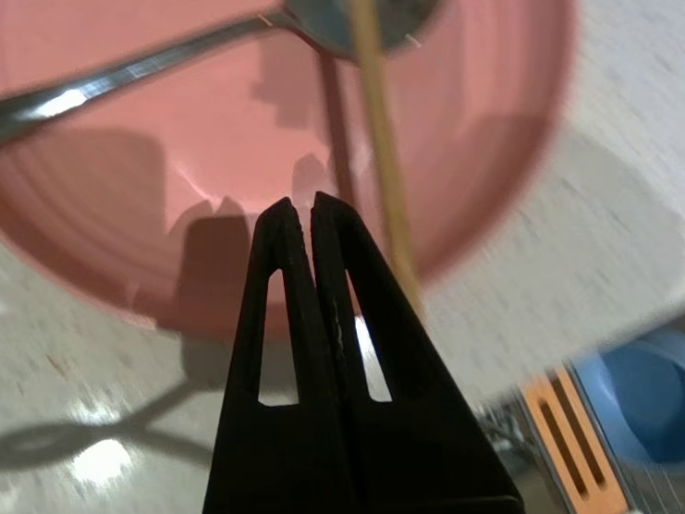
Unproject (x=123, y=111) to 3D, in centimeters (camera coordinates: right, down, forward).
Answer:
(-7.0, -4.6, 18.3)

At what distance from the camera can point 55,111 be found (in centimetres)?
16.7

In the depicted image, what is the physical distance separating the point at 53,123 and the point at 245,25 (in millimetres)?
68

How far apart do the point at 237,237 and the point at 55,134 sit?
0.065 metres

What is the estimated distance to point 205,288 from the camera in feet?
0.607

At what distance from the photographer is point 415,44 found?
0.662 ft

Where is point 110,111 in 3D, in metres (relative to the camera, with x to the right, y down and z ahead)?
(-0.074, -0.046, 0.182)

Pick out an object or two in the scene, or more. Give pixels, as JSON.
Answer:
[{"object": "pink plate", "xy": [134, 122]}]

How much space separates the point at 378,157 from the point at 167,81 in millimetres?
71

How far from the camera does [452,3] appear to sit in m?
0.203

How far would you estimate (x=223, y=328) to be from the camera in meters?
0.175

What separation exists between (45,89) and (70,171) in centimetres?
2.6

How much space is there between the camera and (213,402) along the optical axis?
7.68 inches

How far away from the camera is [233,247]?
0.627ft

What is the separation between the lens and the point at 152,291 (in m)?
0.177
